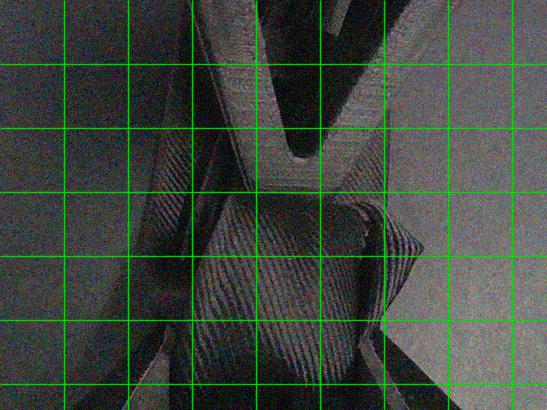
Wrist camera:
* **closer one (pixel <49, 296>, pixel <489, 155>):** Pixel <49, 296>.
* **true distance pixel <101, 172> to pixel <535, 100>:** 12.4 cm.
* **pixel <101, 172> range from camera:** 11.9 cm.
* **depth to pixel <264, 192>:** 9.8 cm.
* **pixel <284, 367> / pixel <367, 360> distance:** 1.3 cm.
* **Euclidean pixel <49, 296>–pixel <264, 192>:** 5.3 cm.
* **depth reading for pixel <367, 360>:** 7.8 cm.
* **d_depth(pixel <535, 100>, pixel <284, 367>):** 6.3 cm.
